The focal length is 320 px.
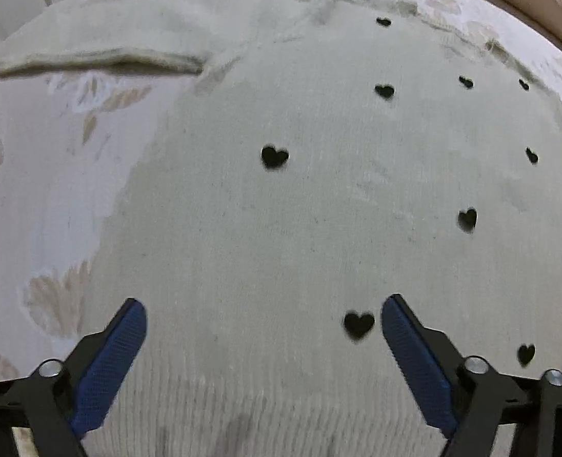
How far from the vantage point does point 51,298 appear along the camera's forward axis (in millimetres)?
167

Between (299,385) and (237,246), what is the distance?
94 mm

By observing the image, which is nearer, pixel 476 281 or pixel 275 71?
pixel 476 281

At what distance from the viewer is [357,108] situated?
250 millimetres

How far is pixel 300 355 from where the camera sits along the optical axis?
17.7 centimetres

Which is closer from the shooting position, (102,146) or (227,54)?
(102,146)

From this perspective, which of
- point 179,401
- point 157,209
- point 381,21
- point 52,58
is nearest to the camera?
point 179,401

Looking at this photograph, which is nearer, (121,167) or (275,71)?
(121,167)

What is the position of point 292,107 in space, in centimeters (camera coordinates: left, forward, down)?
(-1.0, 24.2, -9.7)

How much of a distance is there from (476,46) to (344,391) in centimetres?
45.2

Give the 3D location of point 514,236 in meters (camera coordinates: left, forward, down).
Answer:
(-0.206, 0.222, 0.010)

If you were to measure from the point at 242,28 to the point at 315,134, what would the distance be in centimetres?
15.2

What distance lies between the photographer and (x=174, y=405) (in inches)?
6.23

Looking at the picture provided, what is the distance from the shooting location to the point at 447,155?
0.801 feet

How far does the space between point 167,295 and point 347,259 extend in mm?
116

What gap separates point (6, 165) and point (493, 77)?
0.545m

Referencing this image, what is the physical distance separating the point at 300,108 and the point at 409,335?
0.204 meters

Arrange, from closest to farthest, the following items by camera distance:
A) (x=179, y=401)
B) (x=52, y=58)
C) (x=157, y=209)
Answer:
(x=179, y=401) < (x=157, y=209) < (x=52, y=58)

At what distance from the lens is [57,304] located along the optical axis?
0.548 ft

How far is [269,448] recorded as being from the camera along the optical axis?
0.156 m

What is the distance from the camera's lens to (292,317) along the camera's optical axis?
0.185 metres

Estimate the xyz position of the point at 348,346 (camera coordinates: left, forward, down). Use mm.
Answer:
(-42, 182, 73)

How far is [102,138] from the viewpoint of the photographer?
0.213 metres
